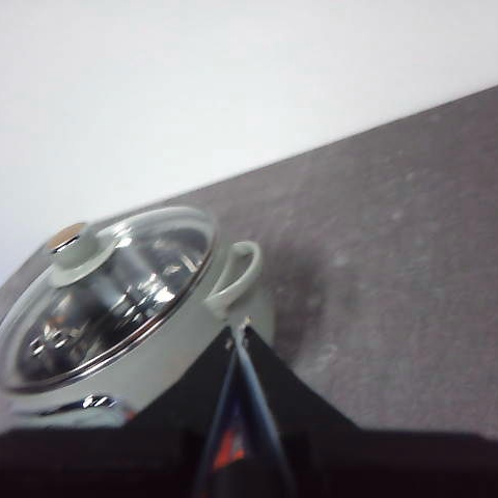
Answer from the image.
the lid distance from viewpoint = 445 millimetres
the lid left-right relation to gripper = left
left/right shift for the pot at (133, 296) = left 100 millimetres
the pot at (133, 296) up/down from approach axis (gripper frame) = down 136 millimetres
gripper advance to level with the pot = 291 millimetres
